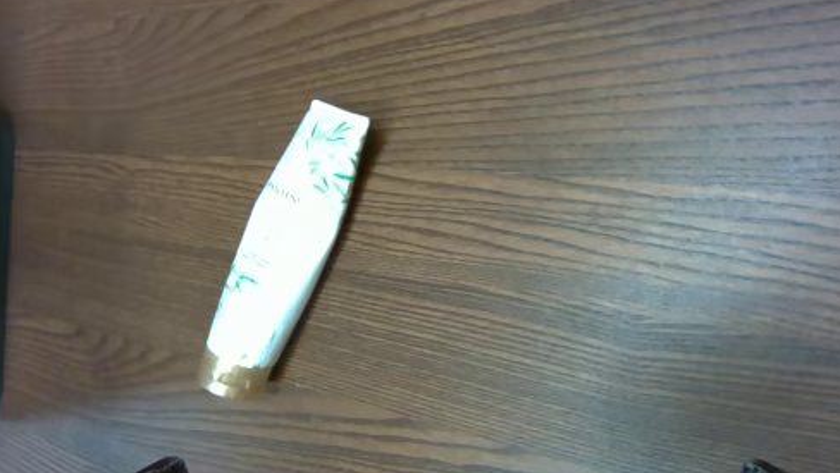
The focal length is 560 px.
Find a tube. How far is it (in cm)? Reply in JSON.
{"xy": [298, 212], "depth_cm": 37.2}
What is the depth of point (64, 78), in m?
0.535
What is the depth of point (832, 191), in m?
0.270
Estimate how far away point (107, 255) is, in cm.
50.5
